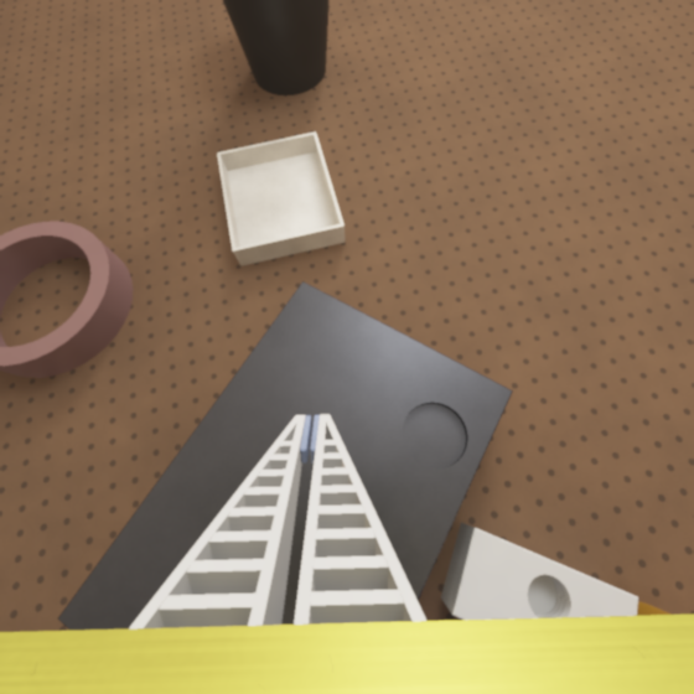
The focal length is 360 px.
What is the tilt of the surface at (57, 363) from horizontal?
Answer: 90 degrees.
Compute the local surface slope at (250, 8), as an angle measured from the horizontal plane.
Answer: 81 degrees.
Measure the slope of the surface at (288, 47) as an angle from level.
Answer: 82 degrees.
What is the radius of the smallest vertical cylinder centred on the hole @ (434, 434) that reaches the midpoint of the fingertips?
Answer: 5 centimetres.
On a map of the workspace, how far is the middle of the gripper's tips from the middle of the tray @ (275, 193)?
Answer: 18 centimetres.
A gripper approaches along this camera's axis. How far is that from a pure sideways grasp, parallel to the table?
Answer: 69 degrees.
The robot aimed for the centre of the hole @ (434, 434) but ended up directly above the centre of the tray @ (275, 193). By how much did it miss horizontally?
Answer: 19 centimetres.
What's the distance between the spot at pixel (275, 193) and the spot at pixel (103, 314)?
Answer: 14 centimetres.
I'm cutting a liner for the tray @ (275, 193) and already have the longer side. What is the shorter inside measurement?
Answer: 7 centimetres.
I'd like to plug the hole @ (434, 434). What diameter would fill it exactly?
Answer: 3 centimetres.
